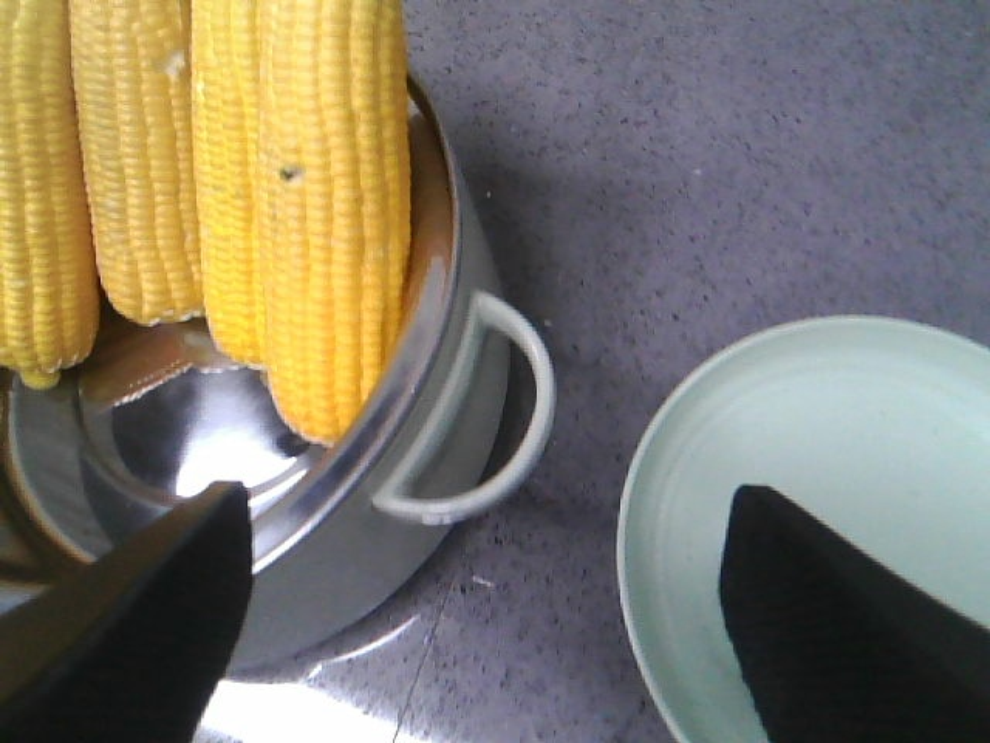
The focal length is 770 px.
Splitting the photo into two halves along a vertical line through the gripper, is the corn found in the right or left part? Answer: left
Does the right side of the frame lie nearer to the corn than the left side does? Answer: no
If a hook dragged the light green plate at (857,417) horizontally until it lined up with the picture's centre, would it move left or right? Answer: left
